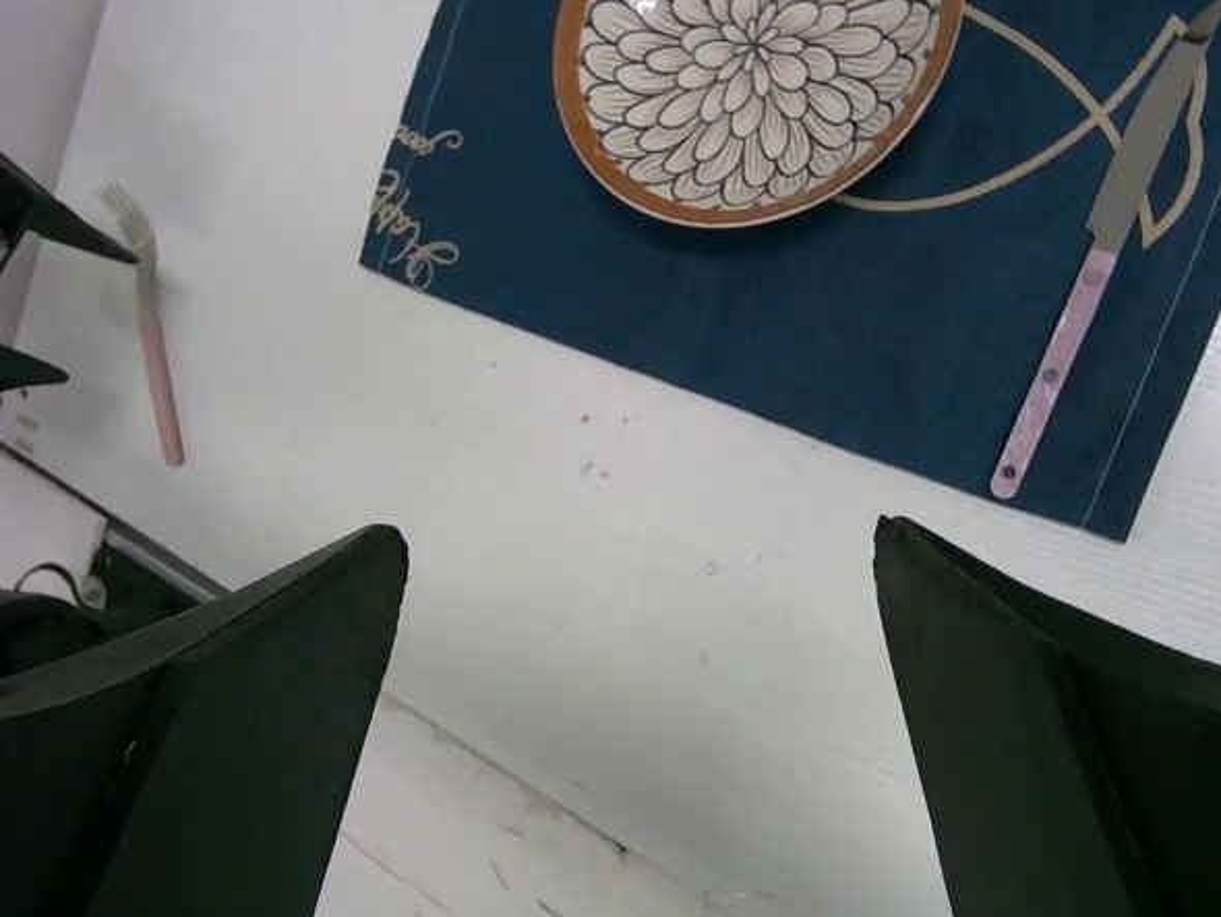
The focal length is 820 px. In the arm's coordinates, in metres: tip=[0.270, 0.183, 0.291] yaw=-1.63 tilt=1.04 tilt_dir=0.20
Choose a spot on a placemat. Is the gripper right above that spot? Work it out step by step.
Placemat: pixel (880, 321)
Going straight down, the gripper lands at: (876, 527)
Offset right in the picture ≈ 0.006 m
Offset up in the picture ≈ 0.098 m
Picture right, in the arm's axes = (cos(yaw), sin(yaw)) = (cos(-1.63), sin(-1.63)) = (-0.059, -0.998)
Picture up, in the arm's axes = (-sin(yaw), cos(yaw)) = (0.998, -0.059)
Move = offset right × picture right + offset up × picture up = 0.006 × (-0.059, -0.998) + 0.098 × (0.998, -0.059) = (0.097, -0.012) m
New position = tip + move = (0.270, 0.183) + (0.097, -0.012) = (0.367, 0.171) m
Distance to move = √(0.097² + (-0.012)²) = 0.098 m
Lined up (within 0.02 m)? 0.098 ≥ 0.02, so no
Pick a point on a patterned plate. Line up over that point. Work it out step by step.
Patterned plate: pixel (741, 69)
Going straight down, the gripper lands at: (876, 527)
Offset right in the picture ≈ -0.055 m
Offset up in the picture ≈ 0.234 m
Picture right, in the arm's axes = (cos(yaw), sin(yaw)) = (cos(-1.63), sin(-1.63)) = (-0.059, -0.998)
Picture up, in the arm's axes = (-sin(yaw), cos(yaw)) = (0.998, -0.059)
Move = offset right × picture right + offset up × picture up = -0.055 × (-0.059, -0.998) + 0.234 × (0.998, -0.059) = (0.237, 0.041) m
New position = tip + move = (0.270, 0.183) + (0.237, 0.041) = (0.507, 0.224) m
Distance to move = √(0.237² + 0.041²) = 0.241 m
Lined up already (within 0.02 m)? 0.241 ≥ 0.02, so no
